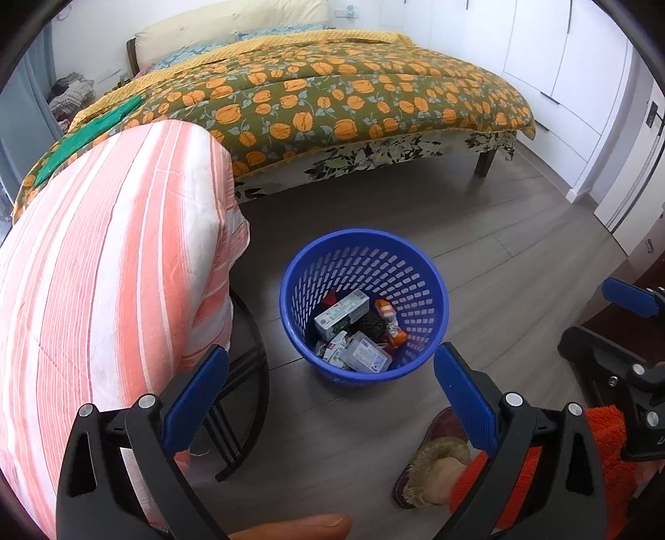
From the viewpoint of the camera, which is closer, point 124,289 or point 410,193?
point 124,289

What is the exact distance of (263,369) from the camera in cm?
53.6

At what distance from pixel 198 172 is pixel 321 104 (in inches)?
14.60

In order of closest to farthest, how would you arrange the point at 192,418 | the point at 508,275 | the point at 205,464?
the point at 192,418, the point at 205,464, the point at 508,275

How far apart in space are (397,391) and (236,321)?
0.42 metres

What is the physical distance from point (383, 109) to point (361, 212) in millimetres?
385

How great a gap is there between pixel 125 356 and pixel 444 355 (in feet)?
0.52

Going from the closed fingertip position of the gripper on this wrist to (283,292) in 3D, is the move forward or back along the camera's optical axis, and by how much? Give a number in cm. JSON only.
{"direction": "forward", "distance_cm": 23.1}

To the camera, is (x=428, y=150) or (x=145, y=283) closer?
(x=145, y=283)

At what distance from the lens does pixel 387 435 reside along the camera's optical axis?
471 millimetres

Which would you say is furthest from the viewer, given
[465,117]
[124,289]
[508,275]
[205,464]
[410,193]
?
[410,193]

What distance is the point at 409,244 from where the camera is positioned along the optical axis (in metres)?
0.41

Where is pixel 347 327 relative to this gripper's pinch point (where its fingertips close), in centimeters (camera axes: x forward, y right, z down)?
(40.2, 3.1, 6.9)

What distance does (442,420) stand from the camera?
0.45 meters

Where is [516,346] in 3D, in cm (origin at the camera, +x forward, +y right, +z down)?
(56.5, 52.1, 19.3)

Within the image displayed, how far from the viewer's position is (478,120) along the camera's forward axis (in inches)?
21.60

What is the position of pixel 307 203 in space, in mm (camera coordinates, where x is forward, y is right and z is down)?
(834, -85, -254)

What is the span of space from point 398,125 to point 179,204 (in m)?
0.50

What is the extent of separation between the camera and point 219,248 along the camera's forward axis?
6.36 inches

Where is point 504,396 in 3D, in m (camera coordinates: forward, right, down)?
(0.065, 0.058, 0.040)

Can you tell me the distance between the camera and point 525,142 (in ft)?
3.75

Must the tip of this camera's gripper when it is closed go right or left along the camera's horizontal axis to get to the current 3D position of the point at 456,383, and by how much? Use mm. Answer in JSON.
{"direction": "right", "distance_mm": 50}

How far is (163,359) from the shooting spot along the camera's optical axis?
0.10 metres

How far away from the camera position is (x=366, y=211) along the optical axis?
32.11 inches

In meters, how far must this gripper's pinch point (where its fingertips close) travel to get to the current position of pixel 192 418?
0.08

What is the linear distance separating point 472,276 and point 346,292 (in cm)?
40.8

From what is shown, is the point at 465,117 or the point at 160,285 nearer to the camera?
the point at 160,285
